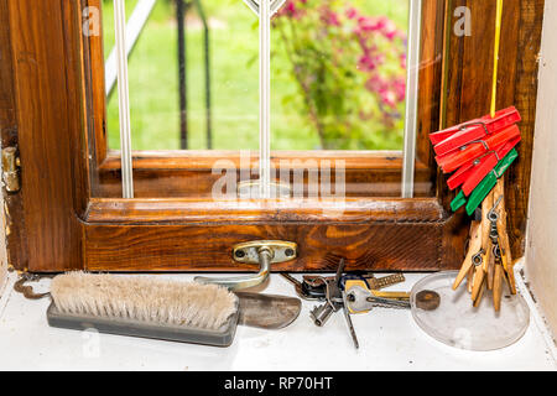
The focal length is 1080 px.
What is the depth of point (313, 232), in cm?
92.4
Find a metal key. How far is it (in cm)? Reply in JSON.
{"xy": [373, 301], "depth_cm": 88.3}
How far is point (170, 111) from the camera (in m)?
0.95
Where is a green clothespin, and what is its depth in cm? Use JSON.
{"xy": [489, 182], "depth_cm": 83.6}
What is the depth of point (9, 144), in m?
0.90
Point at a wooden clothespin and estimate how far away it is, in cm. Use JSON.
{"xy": [489, 251], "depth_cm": 84.4}
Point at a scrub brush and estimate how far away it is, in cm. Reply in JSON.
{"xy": [144, 307], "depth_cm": 83.9}
